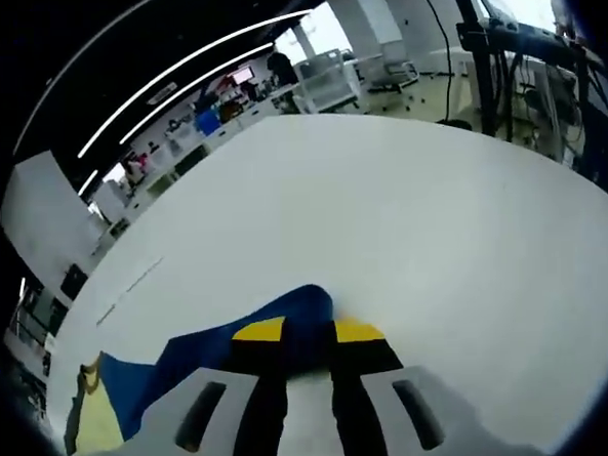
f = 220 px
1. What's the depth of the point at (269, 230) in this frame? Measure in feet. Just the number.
0.7
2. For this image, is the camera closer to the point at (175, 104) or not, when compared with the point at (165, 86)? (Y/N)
N
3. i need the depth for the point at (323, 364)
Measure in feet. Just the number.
0.3
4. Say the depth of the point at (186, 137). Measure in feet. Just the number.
6.1
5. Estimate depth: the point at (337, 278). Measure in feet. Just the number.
0.5
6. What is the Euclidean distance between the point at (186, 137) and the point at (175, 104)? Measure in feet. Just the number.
17.1
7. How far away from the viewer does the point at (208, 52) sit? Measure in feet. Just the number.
13.4
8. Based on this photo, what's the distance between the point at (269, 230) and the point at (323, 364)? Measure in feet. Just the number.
0.5
